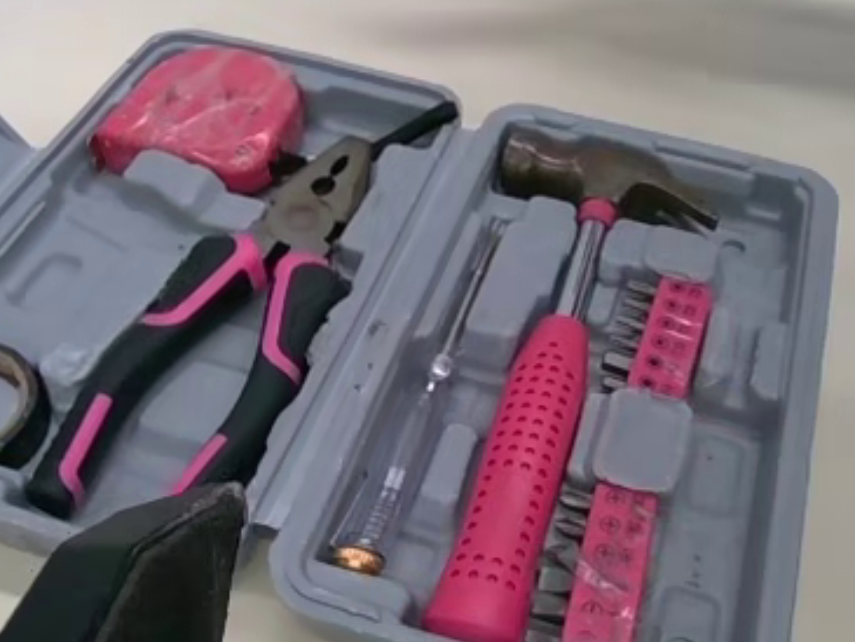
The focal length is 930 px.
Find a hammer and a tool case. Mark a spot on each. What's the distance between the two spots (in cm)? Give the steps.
Hammer: pixel (479, 608), depth ≈ 20.6 cm
Tool case: pixel (69, 244), depth ≈ 28.1 cm
Offset in the image plane ≈ 15.9 cm
Depth offset = 28.1 − 20.6 = 7.5 cm
Distance = √(offset in the image plane² + depth offset²) = √(15.9² + 7.5²) = 17.6 cm
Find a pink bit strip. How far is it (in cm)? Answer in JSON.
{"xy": [244, 258], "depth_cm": 26.5}
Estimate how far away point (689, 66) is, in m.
0.364
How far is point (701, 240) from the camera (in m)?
0.281
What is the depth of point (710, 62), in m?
0.367
